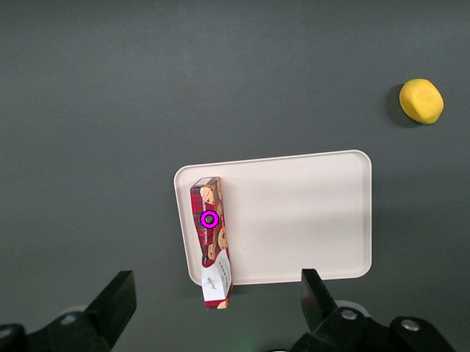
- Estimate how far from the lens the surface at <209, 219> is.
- About 495 mm.
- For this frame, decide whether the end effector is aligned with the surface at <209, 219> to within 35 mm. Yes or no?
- No.
